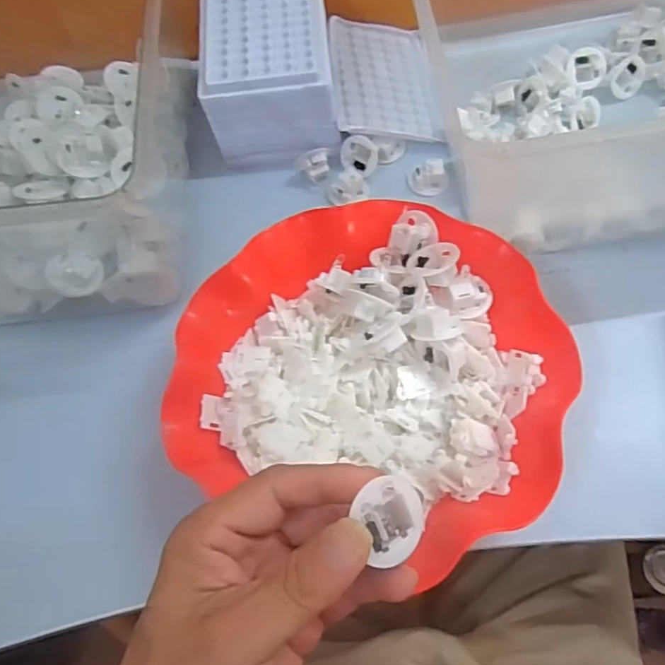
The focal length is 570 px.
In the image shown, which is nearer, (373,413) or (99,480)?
(373,413)

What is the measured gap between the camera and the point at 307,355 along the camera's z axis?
13.47 inches

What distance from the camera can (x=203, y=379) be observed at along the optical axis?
1.107 feet

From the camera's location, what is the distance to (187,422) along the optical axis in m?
0.33

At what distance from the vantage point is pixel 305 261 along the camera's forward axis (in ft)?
1.23

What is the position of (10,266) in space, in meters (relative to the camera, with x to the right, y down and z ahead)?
(-0.211, -0.043, 0.394)

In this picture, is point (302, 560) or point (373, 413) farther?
point (373, 413)

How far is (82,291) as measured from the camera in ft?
1.29

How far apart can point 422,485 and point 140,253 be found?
0.23 m

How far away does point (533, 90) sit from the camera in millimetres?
458

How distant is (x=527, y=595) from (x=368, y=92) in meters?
0.43

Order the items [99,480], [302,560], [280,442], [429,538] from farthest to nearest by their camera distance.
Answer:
[99,480]
[280,442]
[429,538]
[302,560]

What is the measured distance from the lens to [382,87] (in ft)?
1.56

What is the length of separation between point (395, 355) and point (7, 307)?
0.28m

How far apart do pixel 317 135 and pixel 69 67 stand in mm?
259

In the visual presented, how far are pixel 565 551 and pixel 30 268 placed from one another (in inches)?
17.97

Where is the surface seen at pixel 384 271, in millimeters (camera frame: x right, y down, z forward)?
(32, -37, 341)

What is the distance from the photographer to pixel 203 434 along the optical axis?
33.1 cm

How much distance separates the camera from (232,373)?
346mm

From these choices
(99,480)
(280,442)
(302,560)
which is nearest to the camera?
(302,560)

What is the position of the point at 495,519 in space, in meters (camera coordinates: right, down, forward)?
(0.084, 0.096, 0.285)

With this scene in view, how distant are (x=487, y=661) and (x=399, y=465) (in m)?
0.20

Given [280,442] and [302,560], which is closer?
[302,560]
